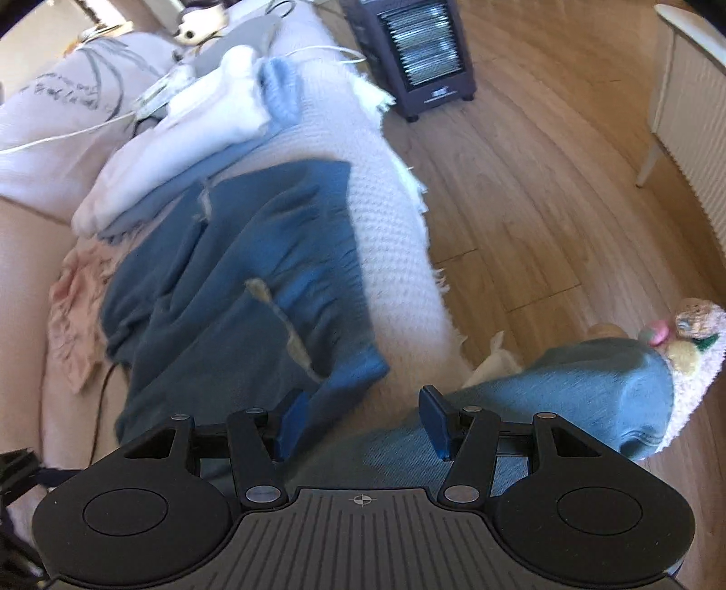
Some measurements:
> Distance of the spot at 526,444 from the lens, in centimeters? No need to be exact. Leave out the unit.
8
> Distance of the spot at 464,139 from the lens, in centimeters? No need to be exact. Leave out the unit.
76
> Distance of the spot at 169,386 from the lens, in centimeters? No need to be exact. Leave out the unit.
25
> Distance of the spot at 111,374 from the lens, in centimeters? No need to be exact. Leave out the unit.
32
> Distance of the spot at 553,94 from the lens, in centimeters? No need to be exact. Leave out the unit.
74
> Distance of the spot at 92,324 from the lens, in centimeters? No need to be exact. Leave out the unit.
33
